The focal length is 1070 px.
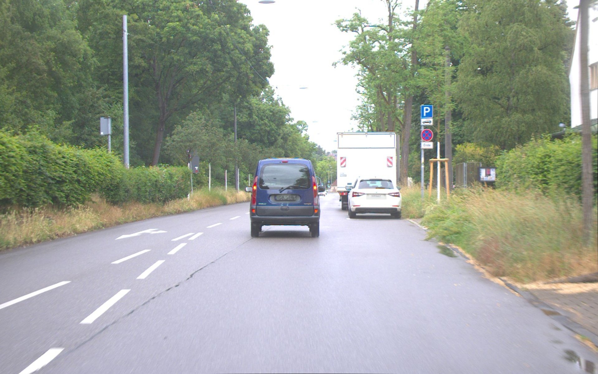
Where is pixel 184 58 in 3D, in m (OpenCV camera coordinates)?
(-8.17, -8.98, 77.54)

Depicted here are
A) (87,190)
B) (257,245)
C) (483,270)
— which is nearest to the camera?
(483,270)

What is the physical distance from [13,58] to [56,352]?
4038 centimetres

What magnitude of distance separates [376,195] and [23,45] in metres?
19.0

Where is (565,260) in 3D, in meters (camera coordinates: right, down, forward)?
(3.43, 0.98, 13.65)

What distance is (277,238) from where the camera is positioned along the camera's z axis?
2423cm

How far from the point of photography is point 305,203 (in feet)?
78.0

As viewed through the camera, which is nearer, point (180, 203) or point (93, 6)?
point (180, 203)

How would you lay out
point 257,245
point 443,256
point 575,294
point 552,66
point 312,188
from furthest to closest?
point 552,66 > point 312,188 > point 257,245 > point 443,256 > point 575,294

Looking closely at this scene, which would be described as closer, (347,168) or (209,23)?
(347,168)

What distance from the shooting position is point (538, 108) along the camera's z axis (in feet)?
190

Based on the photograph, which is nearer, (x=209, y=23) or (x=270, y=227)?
(x=270, y=227)

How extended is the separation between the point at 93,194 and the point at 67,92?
91.1 ft

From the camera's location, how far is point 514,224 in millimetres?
17197

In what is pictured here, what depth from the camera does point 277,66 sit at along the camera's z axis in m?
79.2

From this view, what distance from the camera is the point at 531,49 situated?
189 feet

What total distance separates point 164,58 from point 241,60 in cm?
743

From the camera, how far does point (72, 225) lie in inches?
1075

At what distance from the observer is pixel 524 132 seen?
190 ft

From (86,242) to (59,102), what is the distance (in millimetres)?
35201

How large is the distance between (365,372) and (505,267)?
24.0ft

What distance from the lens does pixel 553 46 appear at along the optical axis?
59.1 metres

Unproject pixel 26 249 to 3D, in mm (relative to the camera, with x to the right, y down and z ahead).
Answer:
(-5420, 1319, 21343)
